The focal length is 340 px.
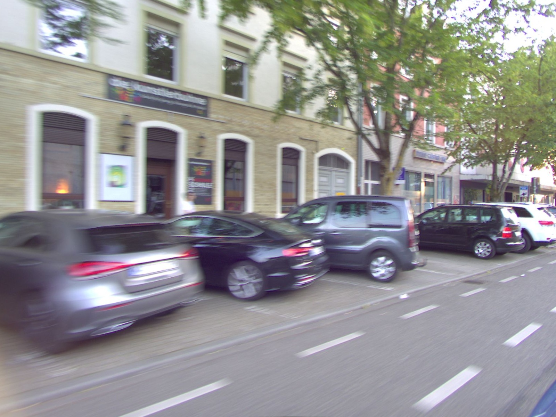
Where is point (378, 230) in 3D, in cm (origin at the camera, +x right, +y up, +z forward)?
(211, -45, 712)

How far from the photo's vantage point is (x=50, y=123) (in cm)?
867

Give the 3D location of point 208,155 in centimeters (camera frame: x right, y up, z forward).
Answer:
(-223, 162, 1116)

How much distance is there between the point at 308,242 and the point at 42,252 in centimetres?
355

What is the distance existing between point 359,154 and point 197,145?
7962 mm

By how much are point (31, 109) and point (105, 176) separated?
83.8 inches

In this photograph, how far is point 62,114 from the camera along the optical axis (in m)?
8.85

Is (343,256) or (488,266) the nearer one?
(343,256)

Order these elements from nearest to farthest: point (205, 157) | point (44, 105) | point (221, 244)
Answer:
1. point (221, 244)
2. point (44, 105)
3. point (205, 157)

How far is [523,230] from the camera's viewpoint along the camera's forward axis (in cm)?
1047

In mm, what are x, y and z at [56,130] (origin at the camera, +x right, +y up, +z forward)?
(-5506, 1861, 8804)

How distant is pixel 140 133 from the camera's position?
390 inches

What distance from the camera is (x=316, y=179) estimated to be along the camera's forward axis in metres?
14.2

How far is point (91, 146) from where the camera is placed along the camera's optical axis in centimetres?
915

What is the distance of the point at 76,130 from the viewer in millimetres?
9085

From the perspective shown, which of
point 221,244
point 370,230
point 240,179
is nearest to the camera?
point 221,244

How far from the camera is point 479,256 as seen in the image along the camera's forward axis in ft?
34.4

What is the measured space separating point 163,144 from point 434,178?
635 inches

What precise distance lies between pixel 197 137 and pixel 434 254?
27.3 feet

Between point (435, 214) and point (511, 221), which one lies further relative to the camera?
point (435, 214)

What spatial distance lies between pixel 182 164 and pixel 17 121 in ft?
13.1

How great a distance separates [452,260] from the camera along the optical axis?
969 centimetres

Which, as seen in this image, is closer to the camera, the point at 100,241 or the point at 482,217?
the point at 100,241
